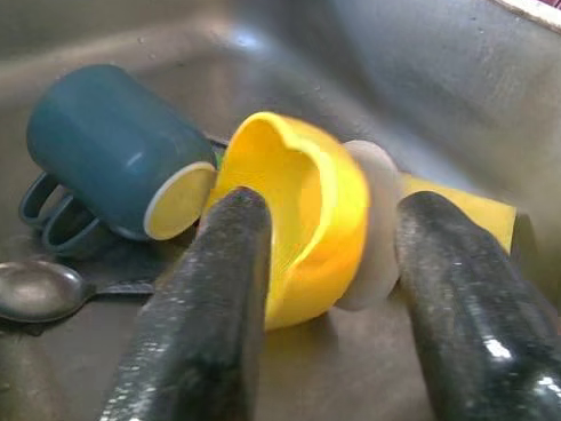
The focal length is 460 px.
the blue cup at (133, 166), width
Reply in plain English.
Answer: Looks like 11 centimeters.
The yellow cup at (307, 256) or the yellow sponge, farther from camera? Reply in plain English.
Answer: The yellow sponge lies farther out.
Let me check the distance from the yellow cup at (307, 256) to the yellow sponge at (493, 216). Reply in plain English.
Answer: About 15 centimeters apart.
